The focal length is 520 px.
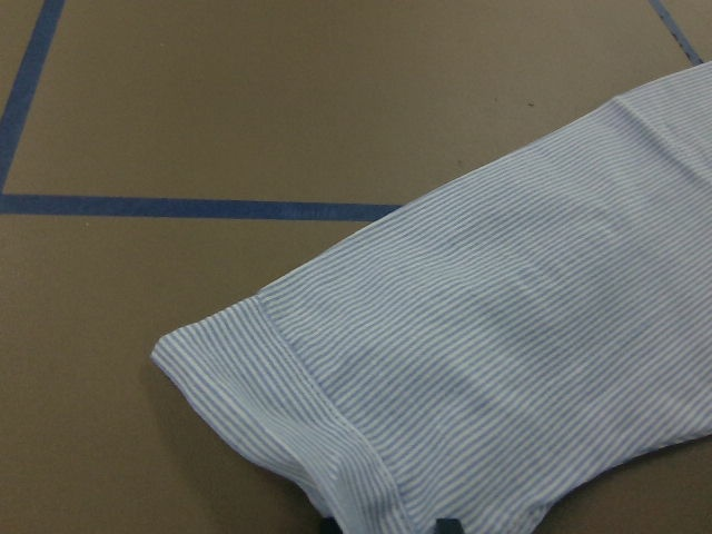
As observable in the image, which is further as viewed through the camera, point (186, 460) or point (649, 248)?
point (649, 248)

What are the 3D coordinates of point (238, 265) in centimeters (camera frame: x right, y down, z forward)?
(-4.7, -0.2, 20.5)

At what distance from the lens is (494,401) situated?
186 millimetres

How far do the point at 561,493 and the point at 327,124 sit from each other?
0.189 m

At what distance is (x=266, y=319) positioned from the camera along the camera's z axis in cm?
19.1

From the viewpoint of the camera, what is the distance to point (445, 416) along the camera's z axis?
7.11 inches

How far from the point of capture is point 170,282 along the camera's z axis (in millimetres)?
197

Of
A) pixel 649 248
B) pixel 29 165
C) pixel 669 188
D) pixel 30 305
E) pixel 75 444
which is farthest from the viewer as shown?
pixel 669 188

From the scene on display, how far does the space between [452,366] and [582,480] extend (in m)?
0.059

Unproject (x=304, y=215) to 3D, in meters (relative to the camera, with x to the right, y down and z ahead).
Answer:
(-0.023, -0.024, 0.224)

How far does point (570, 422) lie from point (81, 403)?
171 millimetres

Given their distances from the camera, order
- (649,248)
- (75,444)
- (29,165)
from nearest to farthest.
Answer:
1. (75,444)
2. (29,165)
3. (649,248)

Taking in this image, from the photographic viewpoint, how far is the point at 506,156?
10.45 inches

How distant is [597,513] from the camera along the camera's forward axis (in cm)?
17.8

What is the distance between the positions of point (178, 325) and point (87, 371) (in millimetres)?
33

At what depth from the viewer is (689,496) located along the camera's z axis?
0.612 ft

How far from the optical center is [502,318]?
209 millimetres

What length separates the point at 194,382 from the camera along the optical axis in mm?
171

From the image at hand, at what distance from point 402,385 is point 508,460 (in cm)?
4.4

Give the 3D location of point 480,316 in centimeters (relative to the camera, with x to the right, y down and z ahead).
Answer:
(4.9, 1.9, 20.7)

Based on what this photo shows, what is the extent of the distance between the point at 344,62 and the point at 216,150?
0.314ft

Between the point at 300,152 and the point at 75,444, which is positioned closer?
the point at 75,444

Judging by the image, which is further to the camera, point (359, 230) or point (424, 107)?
point (424, 107)
